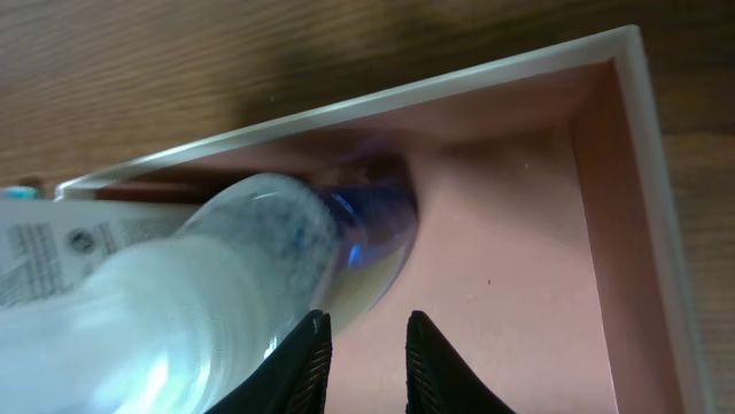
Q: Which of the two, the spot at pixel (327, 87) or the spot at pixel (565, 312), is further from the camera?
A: spot at pixel (327, 87)
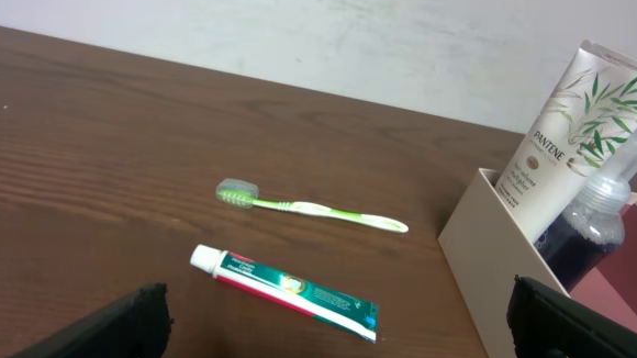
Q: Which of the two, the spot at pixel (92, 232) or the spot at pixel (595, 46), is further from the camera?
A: spot at pixel (92, 232)
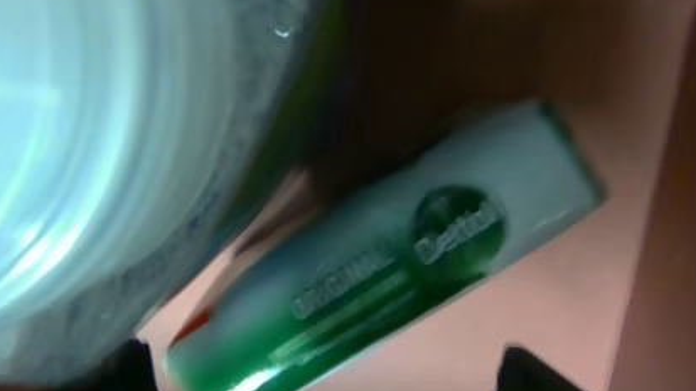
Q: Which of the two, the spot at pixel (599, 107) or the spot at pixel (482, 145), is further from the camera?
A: spot at pixel (599, 107)
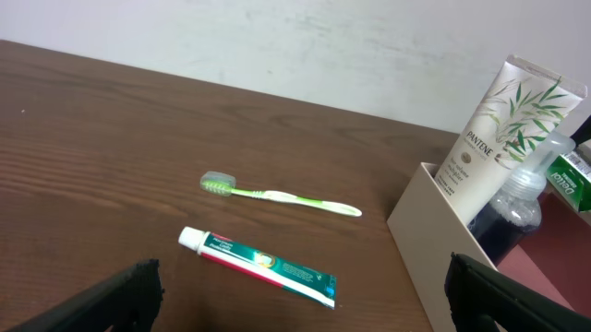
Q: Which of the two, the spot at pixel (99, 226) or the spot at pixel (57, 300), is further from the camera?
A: spot at pixel (99, 226)
